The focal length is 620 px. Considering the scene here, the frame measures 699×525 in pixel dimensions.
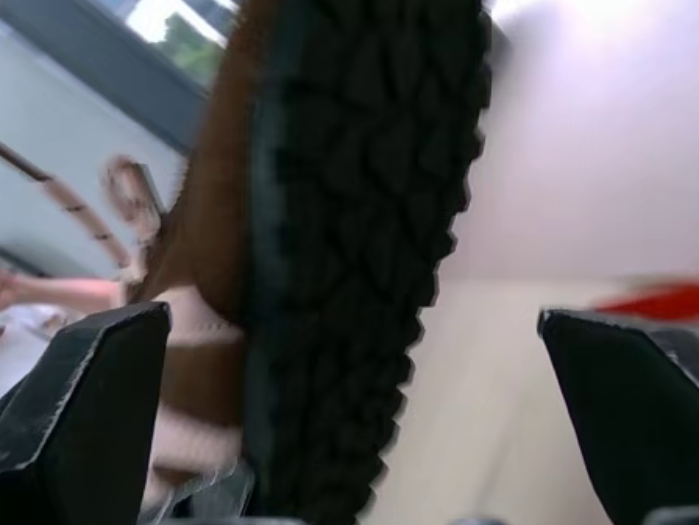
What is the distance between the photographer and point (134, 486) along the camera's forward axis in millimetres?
80

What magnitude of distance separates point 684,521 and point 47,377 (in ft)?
0.213

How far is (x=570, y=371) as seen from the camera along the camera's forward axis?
0.100 meters

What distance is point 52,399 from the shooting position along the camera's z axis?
0.209 ft

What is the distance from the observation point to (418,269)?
176 millimetres

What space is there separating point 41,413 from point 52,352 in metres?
0.012

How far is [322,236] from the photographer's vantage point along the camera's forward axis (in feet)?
0.461

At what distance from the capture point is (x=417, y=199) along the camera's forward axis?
16.6cm

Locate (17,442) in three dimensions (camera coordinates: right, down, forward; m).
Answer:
(-0.033, 0.018, 0.058)

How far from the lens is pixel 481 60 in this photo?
17.4 centimetres

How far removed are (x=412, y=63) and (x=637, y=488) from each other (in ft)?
0.348

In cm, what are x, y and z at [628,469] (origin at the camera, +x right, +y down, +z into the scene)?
(3.7, 2.8, 8.3)

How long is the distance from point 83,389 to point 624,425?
0.069 m

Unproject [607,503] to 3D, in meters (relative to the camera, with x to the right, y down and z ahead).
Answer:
(0.037, 0.035, 0.089)

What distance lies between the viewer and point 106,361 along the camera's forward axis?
74mm

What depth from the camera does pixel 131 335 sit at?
0.274 feet
